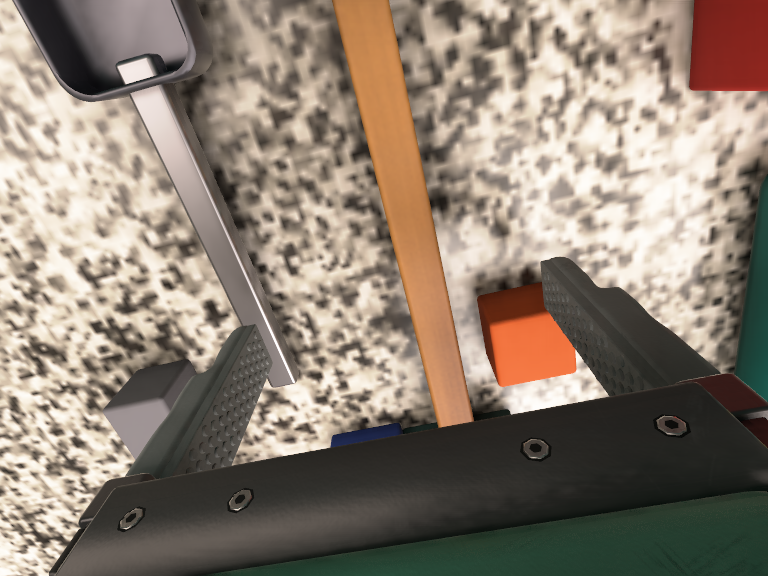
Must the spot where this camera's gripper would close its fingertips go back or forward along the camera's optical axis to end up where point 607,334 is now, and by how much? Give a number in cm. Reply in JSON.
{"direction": "back", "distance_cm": 5.7}

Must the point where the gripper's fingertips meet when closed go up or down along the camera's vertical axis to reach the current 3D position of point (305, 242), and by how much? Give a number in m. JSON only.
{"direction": "up", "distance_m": 0.031}

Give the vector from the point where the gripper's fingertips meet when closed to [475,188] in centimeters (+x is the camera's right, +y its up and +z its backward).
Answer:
(3.3, 5.3, -1.4)

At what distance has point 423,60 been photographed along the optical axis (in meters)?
0.158

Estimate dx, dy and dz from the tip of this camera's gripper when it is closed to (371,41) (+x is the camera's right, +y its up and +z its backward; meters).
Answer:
(-0.010, 0.092, 0.025)

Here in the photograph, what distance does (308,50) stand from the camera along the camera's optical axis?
0.512 feet

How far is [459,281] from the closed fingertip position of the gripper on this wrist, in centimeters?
4.6

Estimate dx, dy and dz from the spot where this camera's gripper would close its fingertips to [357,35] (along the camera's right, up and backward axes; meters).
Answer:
(-0.014, 0.094, 0.026)

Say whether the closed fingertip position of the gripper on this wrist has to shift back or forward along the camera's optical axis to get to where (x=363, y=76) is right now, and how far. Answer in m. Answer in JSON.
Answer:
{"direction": "back", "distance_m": 0.021}

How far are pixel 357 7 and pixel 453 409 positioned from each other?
17.0 cm

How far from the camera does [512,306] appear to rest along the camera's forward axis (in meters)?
0.183

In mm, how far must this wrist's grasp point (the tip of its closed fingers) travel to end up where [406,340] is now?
49

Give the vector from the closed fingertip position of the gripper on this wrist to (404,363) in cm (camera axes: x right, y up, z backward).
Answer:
(0.5, -2.9, -5.2)

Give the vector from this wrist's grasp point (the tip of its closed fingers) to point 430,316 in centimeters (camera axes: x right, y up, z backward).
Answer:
(1.5, -0.2, -1.8)

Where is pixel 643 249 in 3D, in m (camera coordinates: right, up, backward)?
(0.118, 0.018, -0.190)

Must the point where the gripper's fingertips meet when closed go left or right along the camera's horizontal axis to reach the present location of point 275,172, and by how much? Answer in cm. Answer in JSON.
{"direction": "left", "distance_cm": 5.1}

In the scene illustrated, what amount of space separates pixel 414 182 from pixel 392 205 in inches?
0.47

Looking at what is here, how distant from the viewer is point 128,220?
18.4 cm

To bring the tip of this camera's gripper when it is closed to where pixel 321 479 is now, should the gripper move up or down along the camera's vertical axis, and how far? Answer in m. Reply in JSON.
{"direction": "down", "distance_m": 0.022}
